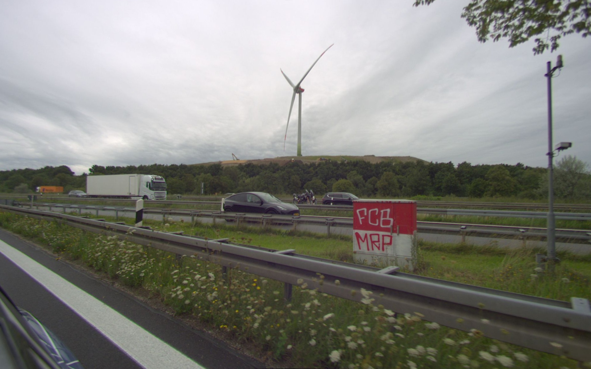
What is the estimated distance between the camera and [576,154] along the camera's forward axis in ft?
94.6

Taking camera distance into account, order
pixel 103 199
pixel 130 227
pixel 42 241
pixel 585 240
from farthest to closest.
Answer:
1. pixel 103 199
2. pixel 130 227
3. pixel 42 241
4. pixel 585 240

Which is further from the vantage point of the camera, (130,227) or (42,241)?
(130,227)

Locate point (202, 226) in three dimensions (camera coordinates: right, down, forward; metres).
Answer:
(-3.84, 1.82, 13.25)

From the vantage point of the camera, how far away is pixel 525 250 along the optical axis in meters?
7.47

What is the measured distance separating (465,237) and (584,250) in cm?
235

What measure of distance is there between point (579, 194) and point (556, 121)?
30684mm

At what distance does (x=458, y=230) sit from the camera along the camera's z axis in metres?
8.29

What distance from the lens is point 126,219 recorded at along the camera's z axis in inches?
659

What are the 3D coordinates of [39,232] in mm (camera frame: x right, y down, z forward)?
(-7347, 1380, 8967)

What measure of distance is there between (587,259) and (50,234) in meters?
13.7

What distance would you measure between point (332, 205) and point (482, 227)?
49.5ft

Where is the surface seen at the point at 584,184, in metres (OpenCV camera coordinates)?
(26.67, 0.05, 27.95)

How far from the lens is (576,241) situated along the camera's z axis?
7.07m

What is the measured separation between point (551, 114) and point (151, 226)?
14936 mm

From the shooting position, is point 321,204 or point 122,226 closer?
point 122,226

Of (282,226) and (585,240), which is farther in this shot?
(282,226)

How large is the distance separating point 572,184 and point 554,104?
102 ft

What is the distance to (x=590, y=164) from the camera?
90.6ft

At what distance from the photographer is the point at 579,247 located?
22.9ft

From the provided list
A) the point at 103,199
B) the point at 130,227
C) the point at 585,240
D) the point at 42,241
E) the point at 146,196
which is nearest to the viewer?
the point at 585,240

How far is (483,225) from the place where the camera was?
8.44m

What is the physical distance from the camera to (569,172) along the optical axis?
28923 millimetres
